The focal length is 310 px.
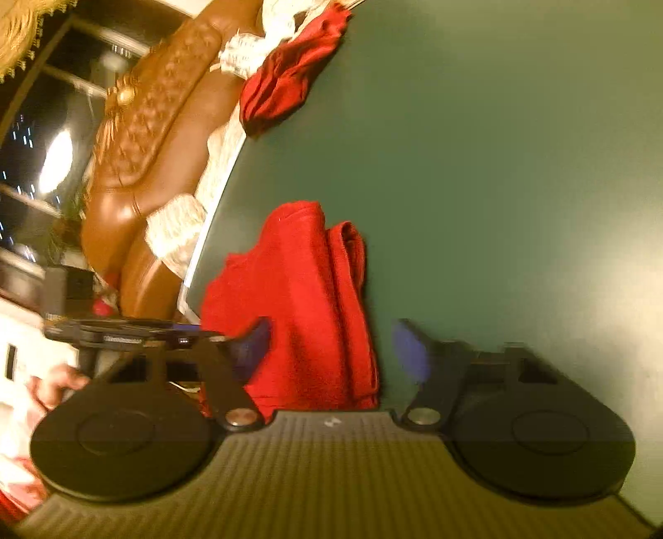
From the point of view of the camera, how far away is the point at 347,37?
360 mm

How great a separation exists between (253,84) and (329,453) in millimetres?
512

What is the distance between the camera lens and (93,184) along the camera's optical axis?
1.36 metres

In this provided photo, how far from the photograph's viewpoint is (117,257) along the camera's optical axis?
135.6 cm

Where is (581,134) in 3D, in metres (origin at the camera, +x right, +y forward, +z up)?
(0.133, 0.116, 0.070)

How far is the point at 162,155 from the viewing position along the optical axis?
4.396ft

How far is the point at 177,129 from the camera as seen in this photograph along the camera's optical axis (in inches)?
52.37

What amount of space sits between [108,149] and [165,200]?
0.59 metres

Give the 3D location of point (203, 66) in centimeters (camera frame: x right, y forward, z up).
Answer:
(-68.5, 131.2, 106.0)

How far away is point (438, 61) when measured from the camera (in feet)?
0.70

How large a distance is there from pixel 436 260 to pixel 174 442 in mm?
156

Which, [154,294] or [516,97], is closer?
[516,97]

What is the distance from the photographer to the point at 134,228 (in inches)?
52.66

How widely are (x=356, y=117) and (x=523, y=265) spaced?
0.699ft

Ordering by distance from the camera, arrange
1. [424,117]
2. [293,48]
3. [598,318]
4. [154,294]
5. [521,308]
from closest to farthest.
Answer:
[598,318]
[521,308]
[424,117]
[293,48]
[154,294]

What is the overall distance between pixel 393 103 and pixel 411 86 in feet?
0.07

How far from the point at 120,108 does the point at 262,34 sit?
97.3cm

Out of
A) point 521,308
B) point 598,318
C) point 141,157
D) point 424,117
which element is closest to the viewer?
point 598,318

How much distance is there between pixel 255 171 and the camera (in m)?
0.42

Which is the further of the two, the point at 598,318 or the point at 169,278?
the point at 169,278

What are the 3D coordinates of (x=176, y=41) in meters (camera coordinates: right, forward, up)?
(-0.904, 1.293, 1.303)

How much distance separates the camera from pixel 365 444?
0.168 feet

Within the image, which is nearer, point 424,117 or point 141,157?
point 424,117
